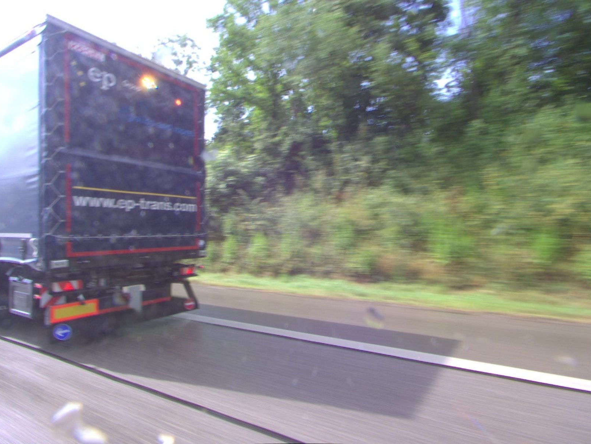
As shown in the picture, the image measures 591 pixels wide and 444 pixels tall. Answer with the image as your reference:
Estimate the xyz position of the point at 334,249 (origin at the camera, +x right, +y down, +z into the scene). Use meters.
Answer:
(1.33, 0.93, 12.46)

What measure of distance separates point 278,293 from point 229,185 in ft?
27.5

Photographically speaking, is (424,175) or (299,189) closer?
(424,175)

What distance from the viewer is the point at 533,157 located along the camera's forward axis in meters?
12.3

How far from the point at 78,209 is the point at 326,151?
15.4 meters

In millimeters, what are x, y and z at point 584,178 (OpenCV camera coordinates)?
(8259, -1183, 10323)

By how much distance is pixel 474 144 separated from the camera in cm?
1339

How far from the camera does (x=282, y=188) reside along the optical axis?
18940 mm

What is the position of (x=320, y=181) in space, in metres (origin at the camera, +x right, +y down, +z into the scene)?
(1.14, -1.79, 16.78)

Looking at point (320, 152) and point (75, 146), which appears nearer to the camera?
point (75, 146)

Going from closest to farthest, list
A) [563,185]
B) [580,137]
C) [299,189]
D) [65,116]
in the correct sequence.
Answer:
[65,116], [563,185], [580,137], [299,189]

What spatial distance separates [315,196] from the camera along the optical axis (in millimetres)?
16557

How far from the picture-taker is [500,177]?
34.1ft

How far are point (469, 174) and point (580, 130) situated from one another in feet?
11.4

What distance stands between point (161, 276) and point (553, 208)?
31.8ft

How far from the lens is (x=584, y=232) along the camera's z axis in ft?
30.0

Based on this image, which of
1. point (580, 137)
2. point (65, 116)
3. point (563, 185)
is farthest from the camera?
point (580, 137)

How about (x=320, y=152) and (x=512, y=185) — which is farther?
(x=320, y=152)

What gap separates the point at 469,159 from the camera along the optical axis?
13624mm

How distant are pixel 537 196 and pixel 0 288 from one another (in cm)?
1264

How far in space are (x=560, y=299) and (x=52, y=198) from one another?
10.1 meters

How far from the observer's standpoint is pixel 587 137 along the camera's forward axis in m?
11.6

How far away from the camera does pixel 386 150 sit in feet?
54.8
